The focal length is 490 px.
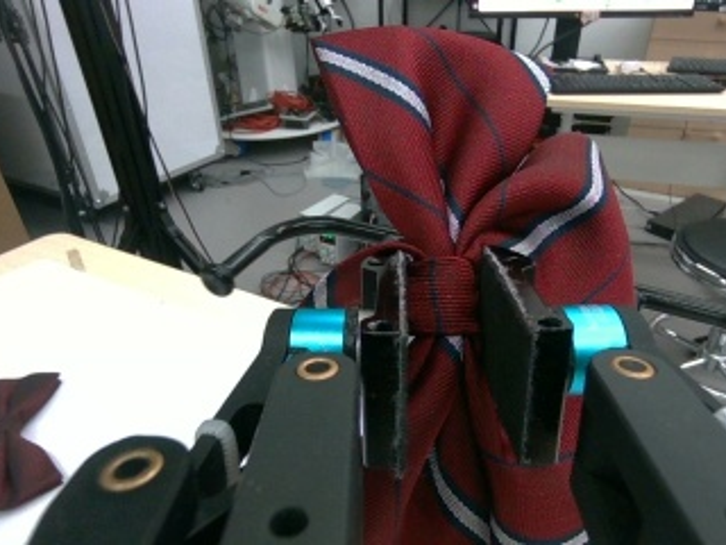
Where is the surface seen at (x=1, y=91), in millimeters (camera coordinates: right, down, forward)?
(-1326, -664, 1884)

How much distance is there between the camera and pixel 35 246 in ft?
2.111

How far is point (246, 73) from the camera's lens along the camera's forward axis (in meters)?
2.854

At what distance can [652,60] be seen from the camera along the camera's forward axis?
1900mm

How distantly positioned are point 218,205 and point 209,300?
1.819 metres

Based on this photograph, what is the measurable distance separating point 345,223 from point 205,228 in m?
1.965

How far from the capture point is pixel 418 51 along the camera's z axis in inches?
3.68

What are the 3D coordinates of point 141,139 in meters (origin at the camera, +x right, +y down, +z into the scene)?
(-0.557, -0.336, 1.278)

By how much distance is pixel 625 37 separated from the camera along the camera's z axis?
198.6 cm

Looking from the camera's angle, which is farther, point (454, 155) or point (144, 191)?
point (144, 191)

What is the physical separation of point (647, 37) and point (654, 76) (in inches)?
35.89

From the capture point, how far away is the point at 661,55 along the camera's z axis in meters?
1.883

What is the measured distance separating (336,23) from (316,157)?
74.5 centimetres

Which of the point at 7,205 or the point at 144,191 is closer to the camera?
the point at 144,191

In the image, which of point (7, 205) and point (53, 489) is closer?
point (53, 489)

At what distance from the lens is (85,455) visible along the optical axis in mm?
346

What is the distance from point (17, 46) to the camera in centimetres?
106.1

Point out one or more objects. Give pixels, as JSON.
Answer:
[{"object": "striped bow tie", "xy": [475, 160]}]
